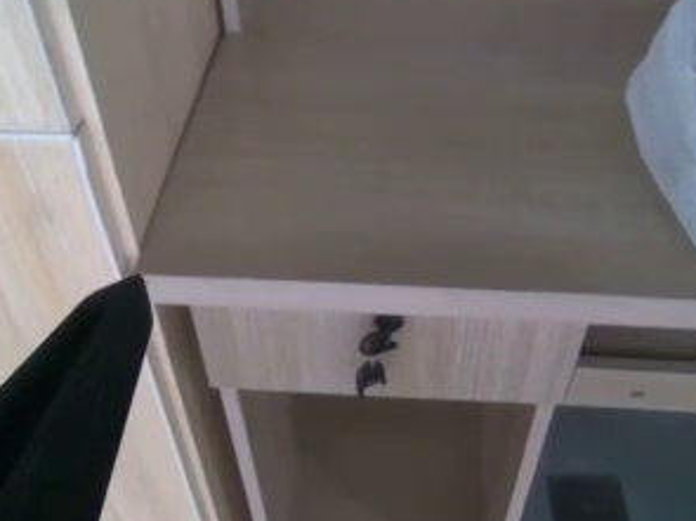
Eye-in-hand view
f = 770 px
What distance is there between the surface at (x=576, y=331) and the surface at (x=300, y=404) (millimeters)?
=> 578 mm
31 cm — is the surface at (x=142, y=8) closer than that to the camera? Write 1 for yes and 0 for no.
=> 0
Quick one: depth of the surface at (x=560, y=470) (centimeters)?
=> 107.8 cm
